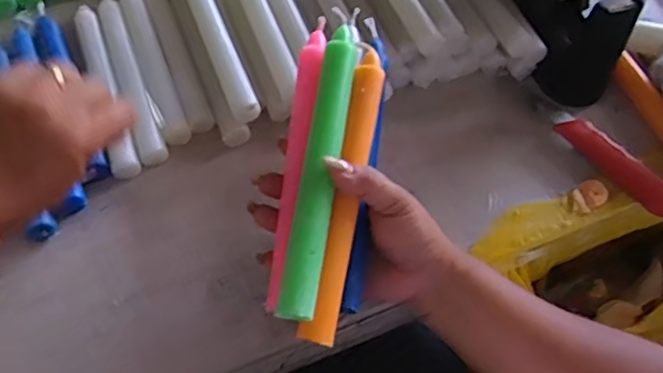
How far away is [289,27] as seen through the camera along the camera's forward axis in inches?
21.89

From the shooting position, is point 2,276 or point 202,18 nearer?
point 2,276

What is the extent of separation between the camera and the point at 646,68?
56.5 cm

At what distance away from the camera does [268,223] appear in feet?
1.367

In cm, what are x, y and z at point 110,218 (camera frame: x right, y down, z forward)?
(-17.2, 2.5, 48.8)

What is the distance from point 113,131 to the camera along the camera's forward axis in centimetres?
34.9

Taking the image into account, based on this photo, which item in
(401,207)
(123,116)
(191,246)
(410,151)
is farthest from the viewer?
(410,151)

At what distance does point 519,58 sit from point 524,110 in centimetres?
4.6

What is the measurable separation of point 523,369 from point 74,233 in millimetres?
337

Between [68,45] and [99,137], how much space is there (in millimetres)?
259

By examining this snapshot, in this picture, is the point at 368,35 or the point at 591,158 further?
the point at 591,158

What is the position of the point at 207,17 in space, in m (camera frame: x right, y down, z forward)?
(-0.110, -0.150, 0.559)

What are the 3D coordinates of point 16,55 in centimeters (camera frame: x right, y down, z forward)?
(-27.4, -11.4, 54.6)

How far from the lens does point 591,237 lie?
517 millimetres

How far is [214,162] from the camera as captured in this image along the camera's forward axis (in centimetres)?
51.9

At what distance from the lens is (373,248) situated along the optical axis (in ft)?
1.380

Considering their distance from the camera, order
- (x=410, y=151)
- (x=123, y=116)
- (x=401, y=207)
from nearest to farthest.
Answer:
(x=123, y=116), (x=401, y=207), (x=410, y=151)

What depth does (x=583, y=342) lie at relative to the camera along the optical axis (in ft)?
1.368

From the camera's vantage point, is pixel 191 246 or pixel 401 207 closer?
pixel 401 207

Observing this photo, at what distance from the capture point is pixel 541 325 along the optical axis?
417 millimetres

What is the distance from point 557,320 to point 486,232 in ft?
0.299

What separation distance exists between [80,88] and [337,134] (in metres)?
0.160

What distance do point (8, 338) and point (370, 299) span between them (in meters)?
0.249
